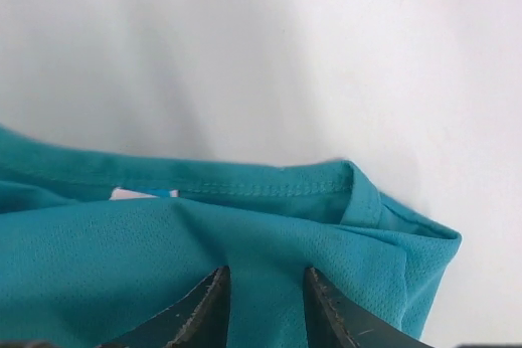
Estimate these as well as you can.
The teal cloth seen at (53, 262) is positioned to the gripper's left.
